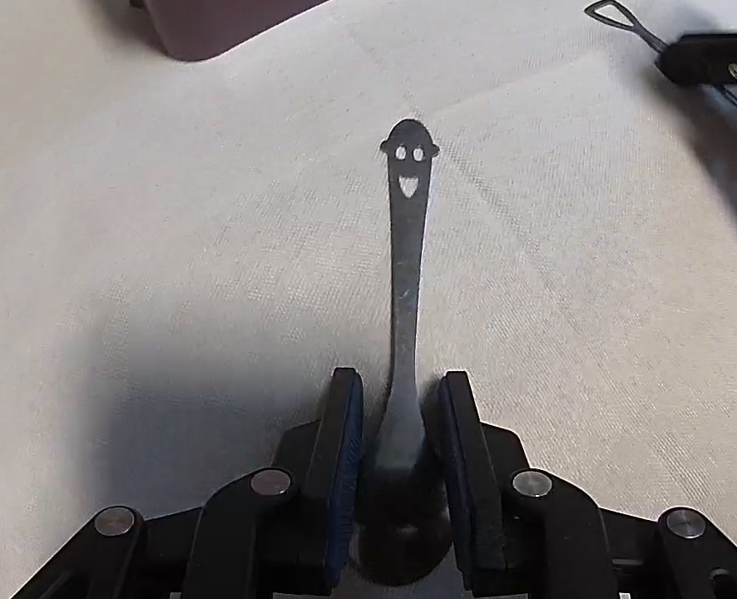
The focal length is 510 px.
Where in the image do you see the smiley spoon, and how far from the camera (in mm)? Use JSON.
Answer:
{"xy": [408, 254], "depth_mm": 167}

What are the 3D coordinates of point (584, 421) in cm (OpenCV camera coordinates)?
(6.6, 3.9, 14.6)

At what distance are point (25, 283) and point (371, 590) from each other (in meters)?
0.16

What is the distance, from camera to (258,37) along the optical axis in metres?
0.21

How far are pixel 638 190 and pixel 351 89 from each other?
12.1cm

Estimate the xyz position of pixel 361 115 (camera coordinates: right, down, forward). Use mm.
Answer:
(-3, -71, 189)

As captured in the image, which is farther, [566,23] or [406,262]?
[566,23]

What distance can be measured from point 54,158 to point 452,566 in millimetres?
217

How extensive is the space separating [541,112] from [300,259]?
0.370 ft

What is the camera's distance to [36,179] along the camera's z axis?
184 mm

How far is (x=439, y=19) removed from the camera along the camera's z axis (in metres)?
0.21

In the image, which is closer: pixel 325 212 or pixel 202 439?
pixel 202 439

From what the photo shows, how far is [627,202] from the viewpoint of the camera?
6.79 inches

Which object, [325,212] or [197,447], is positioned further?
[325,212]

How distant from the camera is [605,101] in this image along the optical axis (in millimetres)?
191

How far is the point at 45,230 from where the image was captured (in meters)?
0.17

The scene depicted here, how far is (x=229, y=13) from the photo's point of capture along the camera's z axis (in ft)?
0.61

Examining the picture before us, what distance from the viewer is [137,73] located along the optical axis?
0.20 meters
